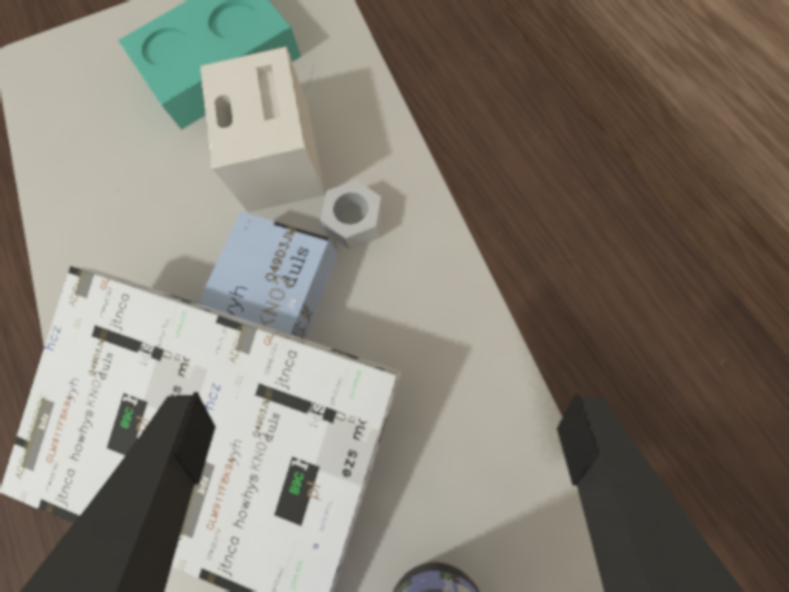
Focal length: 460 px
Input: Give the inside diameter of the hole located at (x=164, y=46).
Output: 3 centimetres.
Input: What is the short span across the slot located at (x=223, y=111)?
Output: 1 centimetre.
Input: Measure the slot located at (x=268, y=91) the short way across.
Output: 1 centimetre.
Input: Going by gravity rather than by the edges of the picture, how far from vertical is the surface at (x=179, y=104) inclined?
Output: 1°.
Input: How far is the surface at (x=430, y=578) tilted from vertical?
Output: 0°.
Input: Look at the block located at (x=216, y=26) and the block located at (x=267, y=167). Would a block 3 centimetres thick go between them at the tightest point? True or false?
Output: False.
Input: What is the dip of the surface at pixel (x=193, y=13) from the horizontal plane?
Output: 0°.
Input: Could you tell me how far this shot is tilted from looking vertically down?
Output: 17°.
